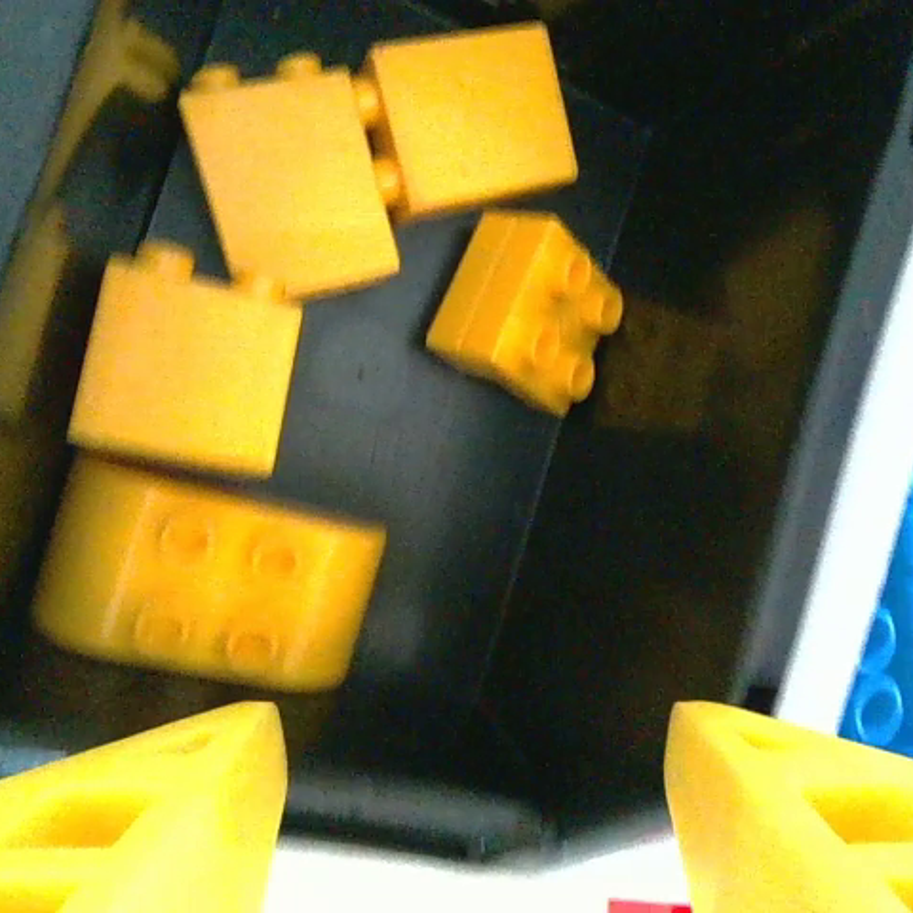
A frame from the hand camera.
Input: If a pan meant to centre the black bin seen at 672,478 went the right way but far too far, which edge of the view would the black bin seen at 672,478 drift toward, left or right?
(1) right (2) left
Output: (2)
Input: Suppose a robot drags the black bin seen at 672,478 a little to the left. Relative to the image, is that away from the centre or toward the centre?
(1) away from the centre (2) toward the centre
Output: (2)
